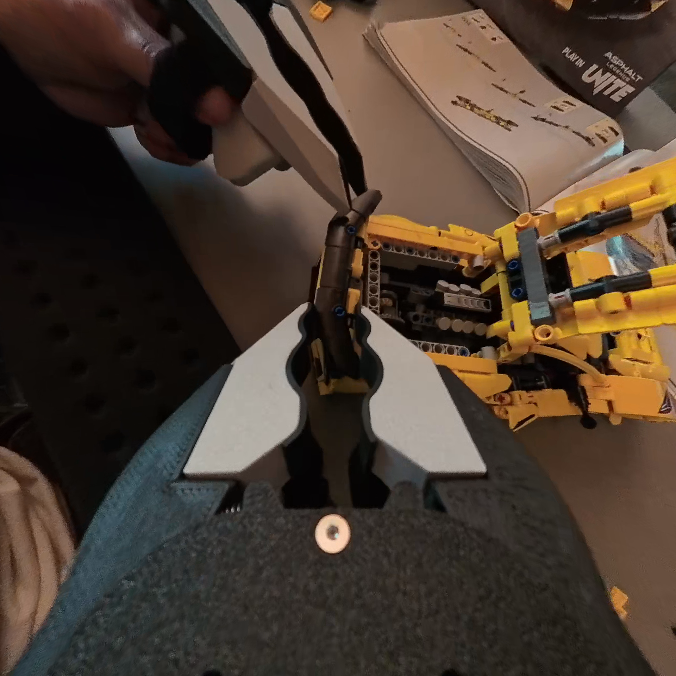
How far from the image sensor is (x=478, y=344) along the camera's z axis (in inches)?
7.17

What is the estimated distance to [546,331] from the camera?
13.4 cm

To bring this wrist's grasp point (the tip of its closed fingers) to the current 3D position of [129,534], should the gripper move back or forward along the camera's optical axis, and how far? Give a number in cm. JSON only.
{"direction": "back", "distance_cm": 9.9}

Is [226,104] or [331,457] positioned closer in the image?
[226,104]

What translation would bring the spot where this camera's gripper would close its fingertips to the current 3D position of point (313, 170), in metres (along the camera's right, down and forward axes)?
(-0.011, -0.065, -0.017)

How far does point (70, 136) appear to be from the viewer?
7.17 inches

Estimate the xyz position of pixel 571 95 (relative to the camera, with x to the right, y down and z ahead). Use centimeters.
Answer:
(29.5, -30.6, 35.8)

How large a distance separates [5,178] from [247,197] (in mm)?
136

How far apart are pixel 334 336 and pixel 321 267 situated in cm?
3.7

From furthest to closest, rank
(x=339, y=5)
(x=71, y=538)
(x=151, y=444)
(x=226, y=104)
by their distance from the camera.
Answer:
1. (x=339, y=5)
2. (x=71, y=538)
3. (x=226, y=104)
4. (x=151, y=444)

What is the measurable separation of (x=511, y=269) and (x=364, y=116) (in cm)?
22.7

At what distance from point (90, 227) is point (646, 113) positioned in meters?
0.652

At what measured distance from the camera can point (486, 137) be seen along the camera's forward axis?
28.5 centimetres

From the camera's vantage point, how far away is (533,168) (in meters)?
0.270

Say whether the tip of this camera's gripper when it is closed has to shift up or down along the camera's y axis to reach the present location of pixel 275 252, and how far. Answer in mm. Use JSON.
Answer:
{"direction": "up", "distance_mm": 49}

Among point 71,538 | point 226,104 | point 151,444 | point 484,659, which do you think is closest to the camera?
point 484,659

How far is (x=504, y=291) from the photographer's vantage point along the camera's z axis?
0.159 metres

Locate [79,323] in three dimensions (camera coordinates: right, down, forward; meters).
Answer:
(-0.137, -0.008, 0.151)

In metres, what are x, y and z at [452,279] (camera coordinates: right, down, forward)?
(0.079, -0.040, 0.195)

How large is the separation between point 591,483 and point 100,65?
1.280 feet

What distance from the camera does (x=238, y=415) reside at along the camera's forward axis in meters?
0.077

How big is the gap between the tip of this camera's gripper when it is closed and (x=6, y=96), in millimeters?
244

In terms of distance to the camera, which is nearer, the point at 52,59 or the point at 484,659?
the point at 484,659

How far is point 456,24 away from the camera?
346 millimetres

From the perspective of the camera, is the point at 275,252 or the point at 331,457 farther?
the point at 275,252

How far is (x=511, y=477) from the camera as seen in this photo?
0.062 meters

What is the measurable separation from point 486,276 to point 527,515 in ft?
0.561
